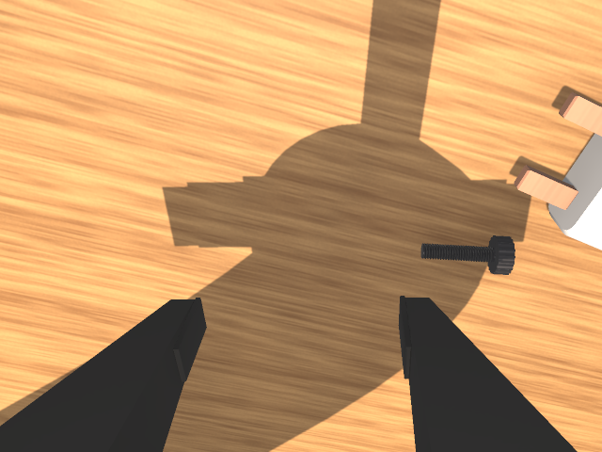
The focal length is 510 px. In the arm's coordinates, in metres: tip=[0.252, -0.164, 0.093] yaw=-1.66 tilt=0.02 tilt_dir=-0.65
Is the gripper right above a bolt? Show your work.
Bolt: pixel (490, 253)
Going straight down, the gripper lands at: (318, 187)
Error right in the image ≈ 0.053 m
Error up in the image ≈ -0.019 m
Image right, in the arm's axes = (cos(yaw), sin(yaw)) = (cos(-1.66), sin(-1.66)) = (-0.089, -0.996)
Image up, in the arm's axes = (-sin(yaw), cos(yaw)) = (0.996, -0.089)
Move = error right × image right + error up × image up = 0.053 × (-0.089, -0.996) + (-0.019) × (0.996, -0.089) = (-0.024, -0.051) m
Target = tip + move = (0.252, -0.164) + (-0.024, -0.051) = (0.228, -0.215) m
Length of the move = √((-0.024)² + (-0.051)²) = 0.056 m
Lined up (within 0.02 m)? 0.056 ≥ 0.02, so no
